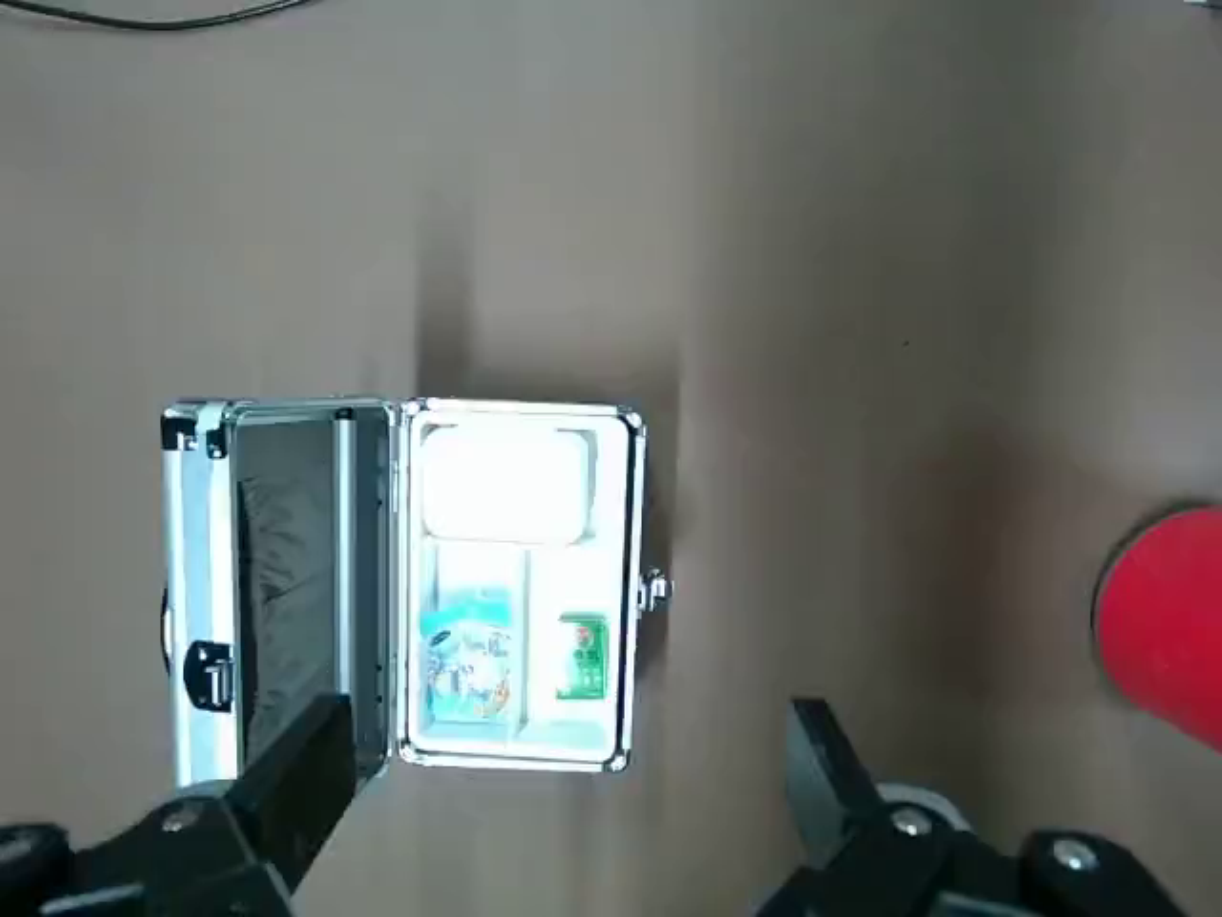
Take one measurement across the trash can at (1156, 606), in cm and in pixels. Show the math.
True size: about 16.6 cm
Opposite edges: (1156, 512), (1156, 717)
Apparent size = 717 - 512 = 205 px
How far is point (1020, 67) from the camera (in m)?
0.577
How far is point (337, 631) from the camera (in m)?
0.484
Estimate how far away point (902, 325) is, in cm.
59.9
